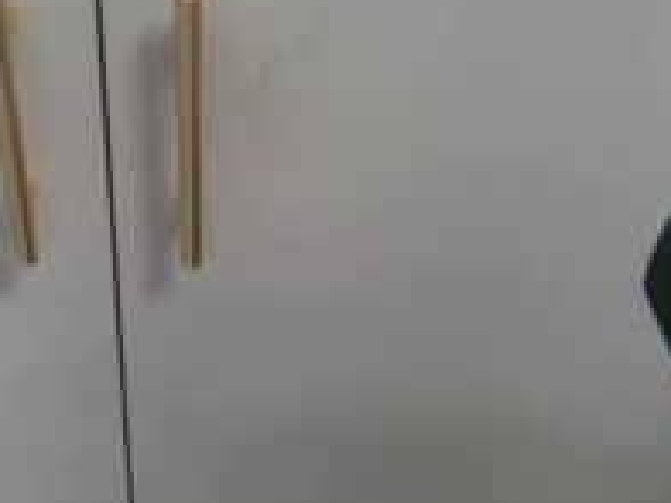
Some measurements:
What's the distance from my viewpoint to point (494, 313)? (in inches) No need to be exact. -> Roughly 25 in.
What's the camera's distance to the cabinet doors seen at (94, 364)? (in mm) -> Depth: 635 mm.
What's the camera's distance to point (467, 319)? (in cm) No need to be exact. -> Approximately 64 cm.
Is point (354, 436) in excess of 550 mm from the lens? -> yes
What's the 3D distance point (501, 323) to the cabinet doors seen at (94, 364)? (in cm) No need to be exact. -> roughly 23 cm
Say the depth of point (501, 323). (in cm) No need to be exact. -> 64 cm.
